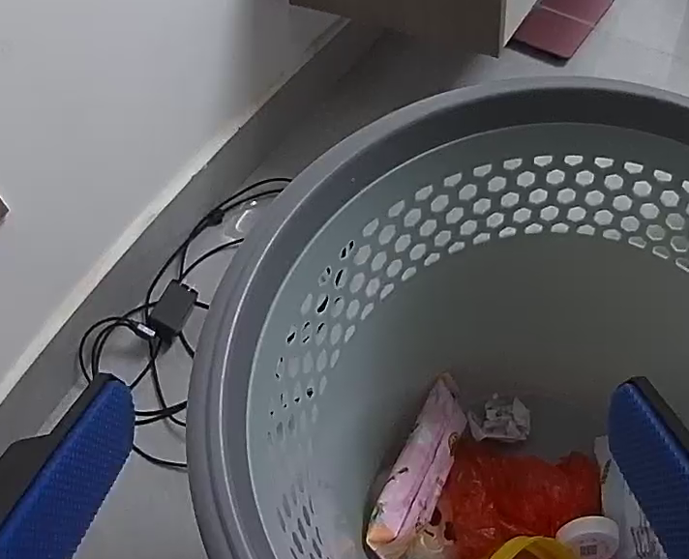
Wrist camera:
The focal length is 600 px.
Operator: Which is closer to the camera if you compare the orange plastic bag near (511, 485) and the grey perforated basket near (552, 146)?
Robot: The grey perforated basket
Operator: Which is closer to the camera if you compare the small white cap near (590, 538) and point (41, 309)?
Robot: The small white cap near (590, 538)
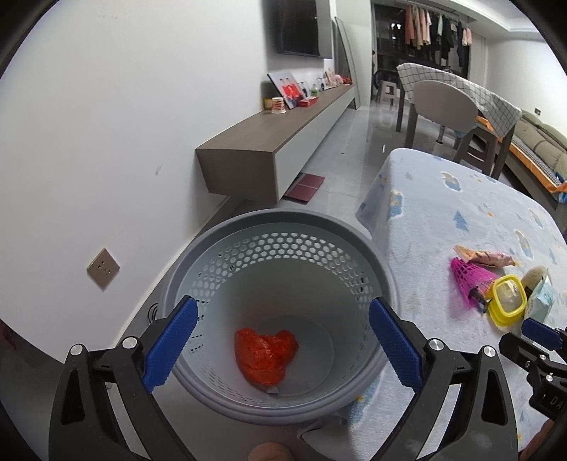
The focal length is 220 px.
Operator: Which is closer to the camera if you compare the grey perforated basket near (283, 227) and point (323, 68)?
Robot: The grey perforated basket near (283, 227)
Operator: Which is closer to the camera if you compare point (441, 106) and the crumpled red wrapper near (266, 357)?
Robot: The crumpled red wrapper near (266, 357)
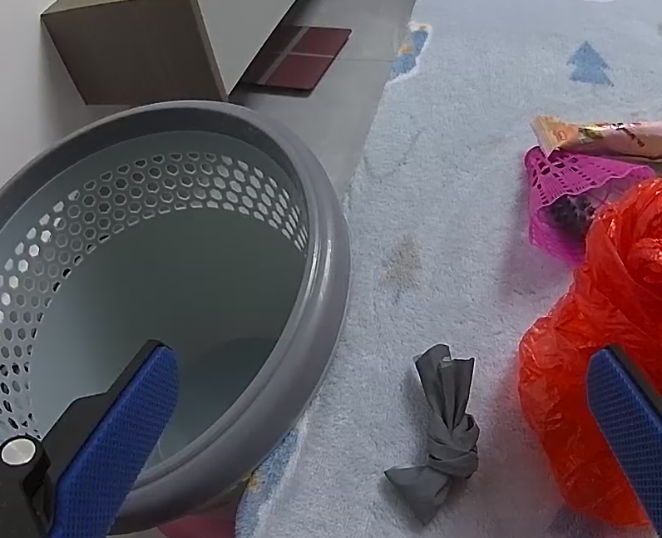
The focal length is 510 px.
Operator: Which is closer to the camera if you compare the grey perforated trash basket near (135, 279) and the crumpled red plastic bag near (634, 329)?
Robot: The crumpled red plastic bag
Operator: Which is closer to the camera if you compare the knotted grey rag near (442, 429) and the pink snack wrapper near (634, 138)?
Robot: The knotted grey rag
